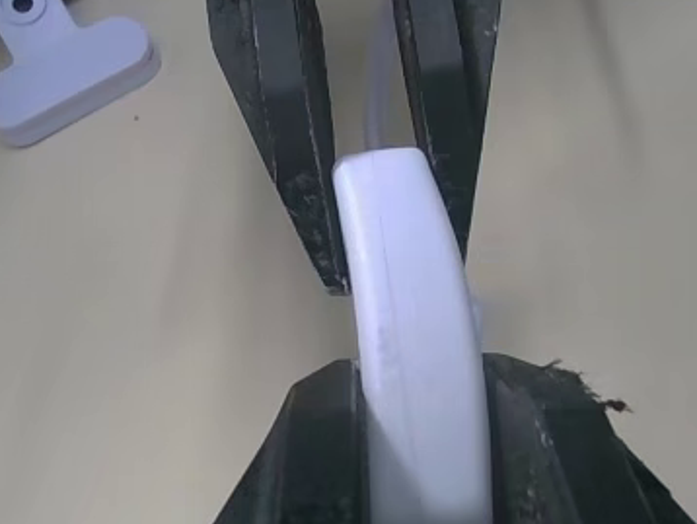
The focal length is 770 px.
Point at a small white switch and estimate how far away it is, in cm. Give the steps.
Location: (407, 367)
Endpoints: (360, 373), (482, 360)
Size in the image = sqrt((482 - 360)^2 + (373 - 360)^2) = 123 px
Real size ≈ 1.3 cm
Distance from the camera = focal length * real size / size in the image = 770 * 1.3 / 123 = 8.1 cm
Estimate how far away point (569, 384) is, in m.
0.077
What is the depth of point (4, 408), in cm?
22.1
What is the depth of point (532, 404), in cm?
7.4
